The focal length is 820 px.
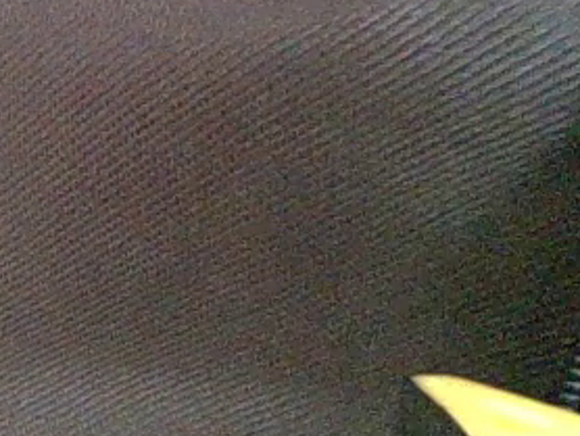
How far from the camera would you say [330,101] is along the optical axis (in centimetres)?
10.5

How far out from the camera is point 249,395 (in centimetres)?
12.6

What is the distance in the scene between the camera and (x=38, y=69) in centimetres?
12.0

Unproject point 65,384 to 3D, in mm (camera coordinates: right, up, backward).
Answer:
(-37, -27, -134)

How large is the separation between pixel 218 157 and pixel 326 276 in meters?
0.02

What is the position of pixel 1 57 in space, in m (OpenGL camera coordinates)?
(-0.045, 0.025, -0.122)

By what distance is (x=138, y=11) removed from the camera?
0.11 meters

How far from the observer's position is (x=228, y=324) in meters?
0.12

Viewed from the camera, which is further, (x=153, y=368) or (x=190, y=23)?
(x=153, y=368)

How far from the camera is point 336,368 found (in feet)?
0.40

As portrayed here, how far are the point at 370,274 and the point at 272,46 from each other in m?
0.03

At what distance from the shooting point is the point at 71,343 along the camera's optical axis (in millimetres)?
132

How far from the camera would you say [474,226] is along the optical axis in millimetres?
107

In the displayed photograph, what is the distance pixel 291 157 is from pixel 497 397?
0.123ft

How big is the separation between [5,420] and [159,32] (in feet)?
0.24

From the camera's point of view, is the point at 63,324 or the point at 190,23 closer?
the point at 190,23

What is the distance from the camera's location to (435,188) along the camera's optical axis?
0.11m

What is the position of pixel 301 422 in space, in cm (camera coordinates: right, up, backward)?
(0.1, -2.9, -12.6)
